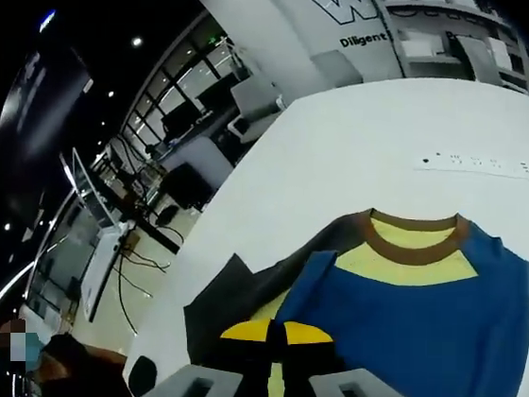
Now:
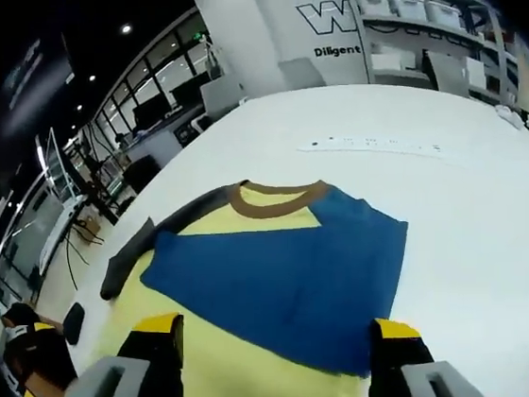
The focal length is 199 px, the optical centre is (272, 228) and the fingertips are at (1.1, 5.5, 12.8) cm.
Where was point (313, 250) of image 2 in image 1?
[479, 307]
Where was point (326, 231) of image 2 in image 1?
[484, 281]
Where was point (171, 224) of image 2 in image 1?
[291, 268]
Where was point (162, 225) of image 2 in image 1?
[283, 270]
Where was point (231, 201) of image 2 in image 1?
[367, 239]
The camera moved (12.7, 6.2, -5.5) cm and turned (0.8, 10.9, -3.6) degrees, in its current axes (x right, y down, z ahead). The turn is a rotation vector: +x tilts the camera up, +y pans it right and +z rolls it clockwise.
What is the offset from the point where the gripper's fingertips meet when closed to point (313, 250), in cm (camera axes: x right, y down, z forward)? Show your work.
In image 1: (479, 307)
Lens distortion: too large to triangulate
Estimated depth ~ 18.9 cm
Right of the camera ~ 4.0 cm
Down from the camera ~ 2.2 cm
From the fingertips = (right, down, depth) - fingertips = (4.0, 2.2, 18.9) - (1.1, 5.5, 12.8) = (2.9, -3.3, 6.1) cm
Would the fingertips close on that exact spot? no
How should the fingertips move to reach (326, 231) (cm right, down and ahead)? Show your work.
In image 1: (484, 281)
Lens distortion: too large to triangulate
Estimated depth ~ 20.0 cm
Right of the camera ~ 5.6 cm
Down from the camera ~ 0.2 cm
From the fingertips = (right, down, depth) - fingertips = (5.6, 0.2, 20.0) - (1.1, 5.5, 12.8) = (4.5, -5.3, 7.2) cm
Would the fingertips close on that exact spot? no
